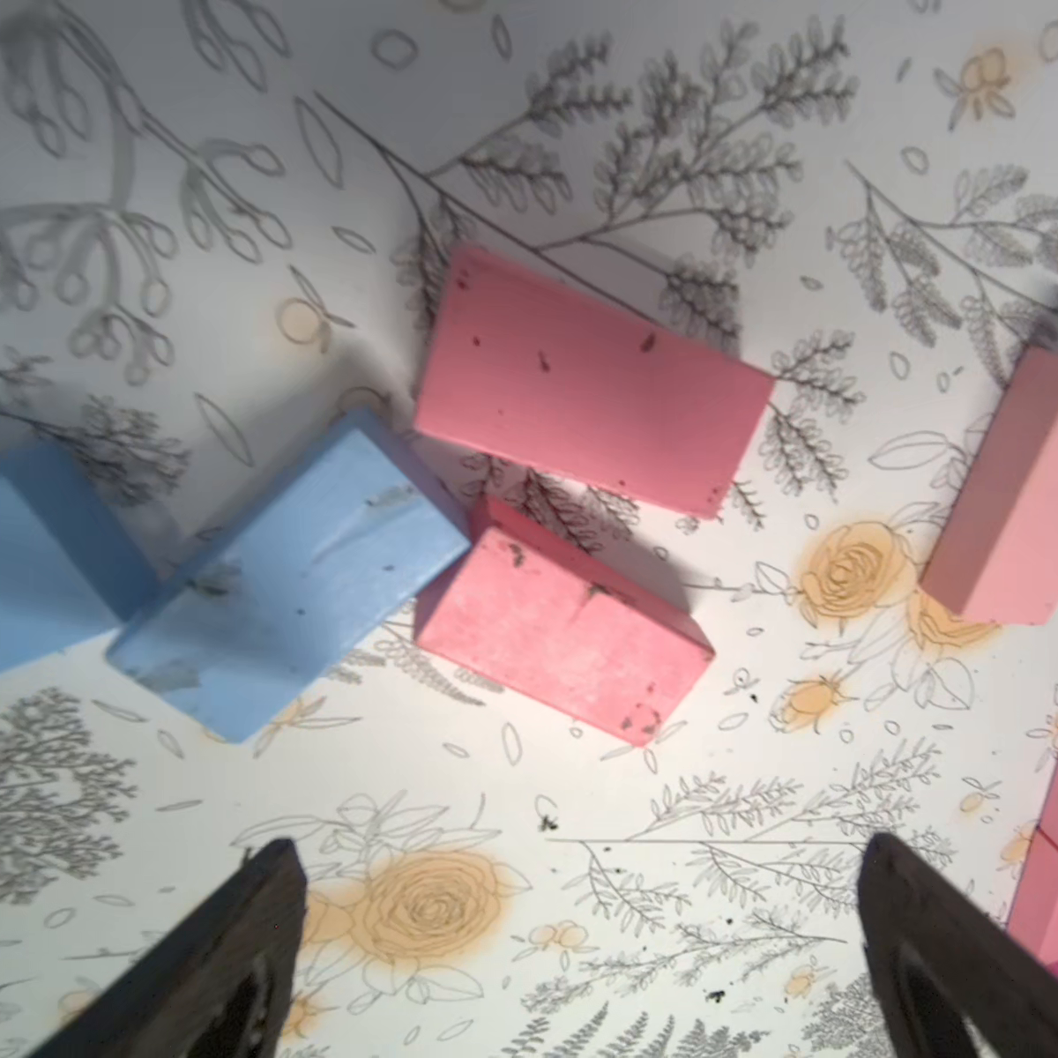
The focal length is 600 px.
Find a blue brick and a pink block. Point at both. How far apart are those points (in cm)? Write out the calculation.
Blue brick: pixel (350, 534), depth ≈ 10.4 cm
Pink block: pixel (562, 387), depth ≈ 10.1 cm
Offset in the image plane ≈ 4.4 cm
Depth offset = 10.4 - 10.1 = 0.3 cm
Straight-line distance = √(offset in the image plane² + depth offset²) = √(4.4² + 0.3²) = 4.4 cm
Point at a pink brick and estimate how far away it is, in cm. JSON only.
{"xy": [532, 614], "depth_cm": 12.0}
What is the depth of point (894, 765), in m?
0.185
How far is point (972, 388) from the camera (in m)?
0.137
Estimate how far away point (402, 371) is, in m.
0.109
